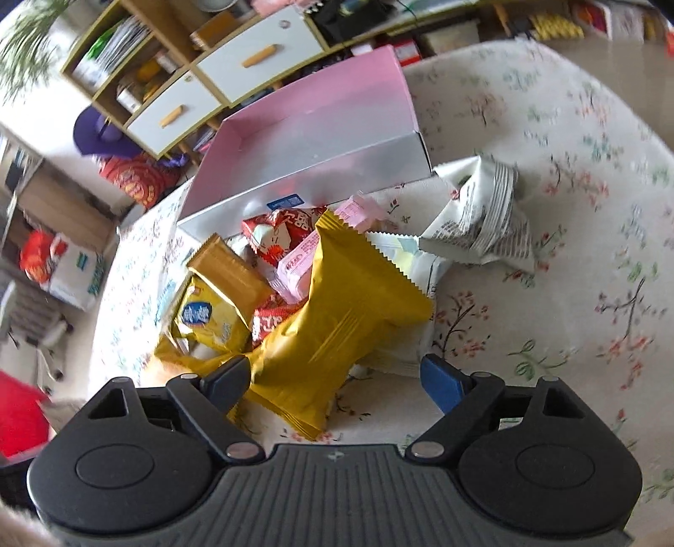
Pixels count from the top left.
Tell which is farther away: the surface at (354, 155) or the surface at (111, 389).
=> The surface at (354, 155)
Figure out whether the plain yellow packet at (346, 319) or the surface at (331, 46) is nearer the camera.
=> The plain yellow packet at (346, 319)
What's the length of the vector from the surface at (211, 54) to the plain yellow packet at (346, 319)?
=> Approximately 38.6 inches
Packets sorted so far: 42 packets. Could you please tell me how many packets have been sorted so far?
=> So far, 42 packets have been sorted.
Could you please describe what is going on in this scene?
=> A black gripper is reaching over a table with a floral cloth, where several yellow, red, pink and white packets lie in a pile. An open box with a pink inside sits behind them. Drawers, shelves and other household items can be seen in the background.
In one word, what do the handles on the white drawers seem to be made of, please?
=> Wood
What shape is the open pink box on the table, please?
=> Rectangular and shallow
